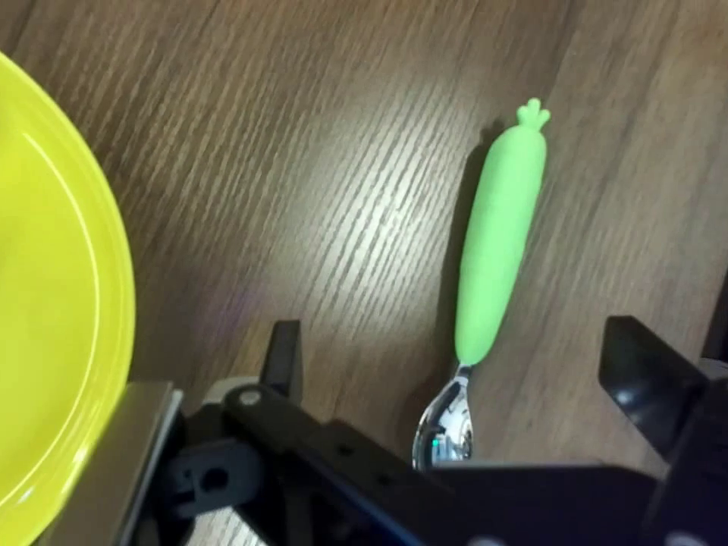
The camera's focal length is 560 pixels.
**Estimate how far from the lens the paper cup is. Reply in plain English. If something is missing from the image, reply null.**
null

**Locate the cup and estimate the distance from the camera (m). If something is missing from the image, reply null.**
null

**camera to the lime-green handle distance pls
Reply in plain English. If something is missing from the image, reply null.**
In this image, the depth of the lime-green handle is roughly 0.207 meters.

